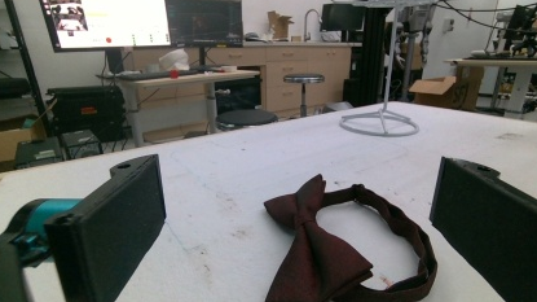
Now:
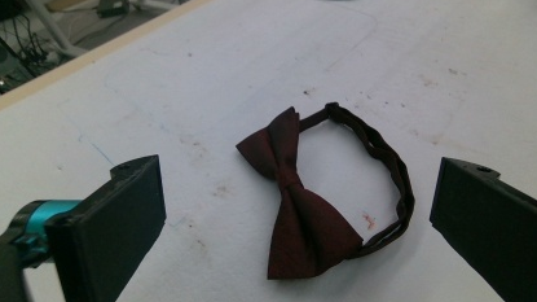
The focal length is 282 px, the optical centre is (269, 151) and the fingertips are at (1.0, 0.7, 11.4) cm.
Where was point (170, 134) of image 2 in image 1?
[209, 190]
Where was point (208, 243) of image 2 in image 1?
[214, 269]
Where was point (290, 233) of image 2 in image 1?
[298, 260]
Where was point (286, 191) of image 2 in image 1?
[302, 226]
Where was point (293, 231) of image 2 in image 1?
[301, 258]
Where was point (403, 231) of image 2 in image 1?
[424, 289]
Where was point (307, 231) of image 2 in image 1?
[315, 259]
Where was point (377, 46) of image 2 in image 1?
[406, 163]
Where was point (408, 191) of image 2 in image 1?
[429, 255]
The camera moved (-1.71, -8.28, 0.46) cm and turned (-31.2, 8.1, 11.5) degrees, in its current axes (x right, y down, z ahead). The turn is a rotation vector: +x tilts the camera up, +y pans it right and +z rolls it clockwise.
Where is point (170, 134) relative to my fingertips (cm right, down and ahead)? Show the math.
Same point in image 1: (209, 190)
Lens distortion: small
With the camera's turn undone = (209, 190) rotated by (31.2, -8.1, -11.5) degrees = (153, 46)
Parallax in y = 46 − 134 = -88 px
Pixels from centre = 46 − 151 = -105 px
Depth = (focal length × move down − pixels from centre × move ahead) ÷ parallax = (282 × (-8.28) − (-105) × 0.46) ÷ (-88) = (-2334.96 − (-48.3)) ÷ (-88) = -2286.66 ÷ (-88) = 26.0 cm
Right of the camera = (x − centre x) × depth ÷ focal length = (170 − 269) × 26.0 ÷ 282 = -9.1 cm
Down from the camera = (y − centre y) × depth ÷ focal length = (134 − 151) × 26.0 ÷ 282 = -1.6 cm
From the fingertips = (right, down, depth) − fingertips = (-9.1, -1.6, 26.0) − (1.0, 0.7, 11.4) = (-10.1, -2.3, 14.6) cm
Between the fingers? no
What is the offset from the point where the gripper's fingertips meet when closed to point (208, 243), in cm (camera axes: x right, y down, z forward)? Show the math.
Same point in image 1: (214, 269)
Lens distortion: small
With the camera's turn undone = (214, 269) rotated by (31.2, -8.1, -11.5) degrees = (185, 123)
Parallax in y = 123 − 243 = -120 px
Pixels from centre = 123 − 151 = -28 px
Depth = (focal length × move down − pixels from centre × move ahead) ÷ parallax = (282 × (-8.28) − (-28) × 0.46) ÷ (-120) = (-2334.96 − (-12.88)) ÷ (-120) = -2322.08 ÷ (-120) = 19.4 cm
Right of the camera = (x − centre x) × depth ÷ focal length = (208 − 269) × 19.4 ÷ 282 = -4.2 cm
Down from the camera = (y − centre y) × depth ÷ focal length = (243 − 151) × 19.4 ÷ 282 = 6.3 cm
From the fingertips = (right, down, depth) − fingertips = (-4.2, 6.3, 19.4) − (1.0, 0.7, 11.4) = (-5.2, 5.6, 8.0) cm
Between the fingers? no
